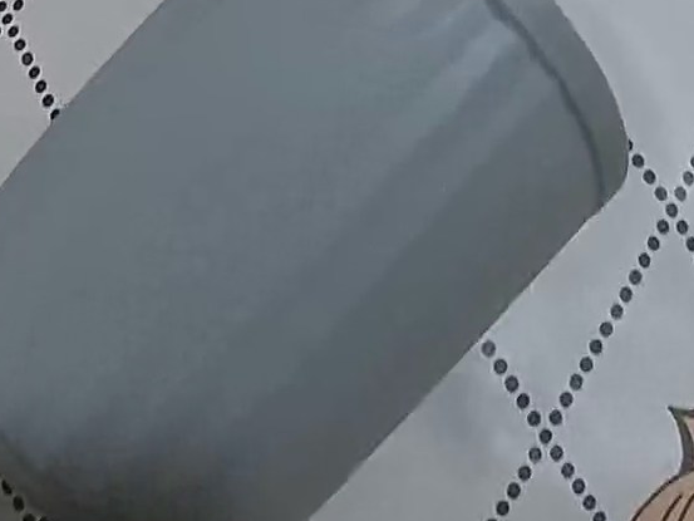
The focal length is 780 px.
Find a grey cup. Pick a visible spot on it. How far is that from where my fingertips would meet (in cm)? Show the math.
Where the fingertips would meet: at (428, 515), depth ≈ 12.9 cm
Grey cup: at (266, 229), depth ≈ 9.9 cm
Forward = object depth - fingertip depth = 9.9 - 12.9 = -3.0 cm
Right of the fingertips ≈ -2.1 cm
Down from the fingertips ≈ -4.6 cm
Total distance = √(forward² + right² + down²) = √((-3.0)² + (-2.1)² + (-4.6)²) = 5.9 cm
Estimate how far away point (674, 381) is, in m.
0.178
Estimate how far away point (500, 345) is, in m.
0.175
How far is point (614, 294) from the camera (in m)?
0.179
